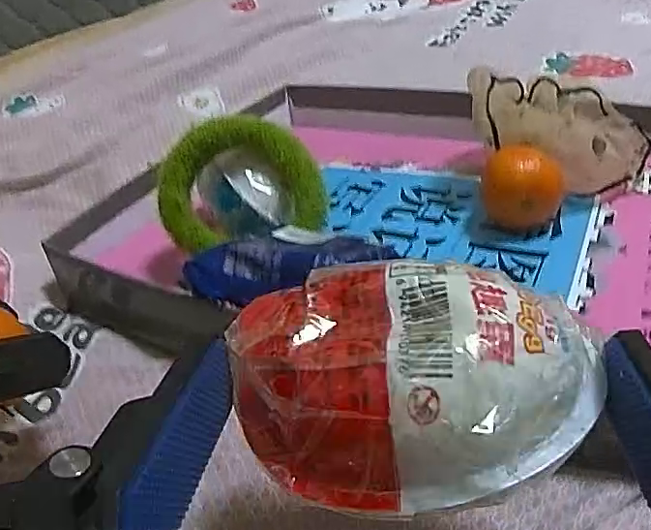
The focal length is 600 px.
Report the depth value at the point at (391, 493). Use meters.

0.099 m.

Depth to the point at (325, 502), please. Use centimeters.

Approximately 10.5 cm.

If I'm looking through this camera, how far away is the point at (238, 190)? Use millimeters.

268 mm.

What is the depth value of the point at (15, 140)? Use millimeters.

That's 474 mm.

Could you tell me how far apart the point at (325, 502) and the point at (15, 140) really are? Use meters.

0.485 m or so.

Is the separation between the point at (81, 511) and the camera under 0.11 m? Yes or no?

Yes.

